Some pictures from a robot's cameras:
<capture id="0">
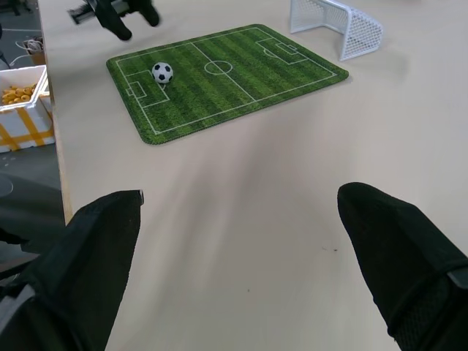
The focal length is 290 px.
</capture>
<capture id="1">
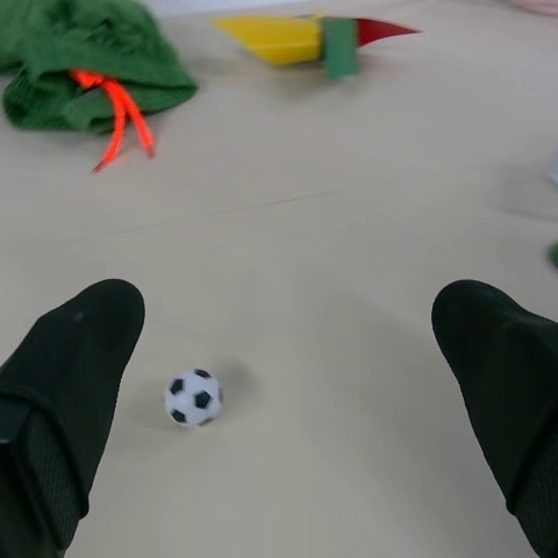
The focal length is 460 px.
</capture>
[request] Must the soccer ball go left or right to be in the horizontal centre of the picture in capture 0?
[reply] right
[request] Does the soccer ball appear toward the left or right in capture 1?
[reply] left
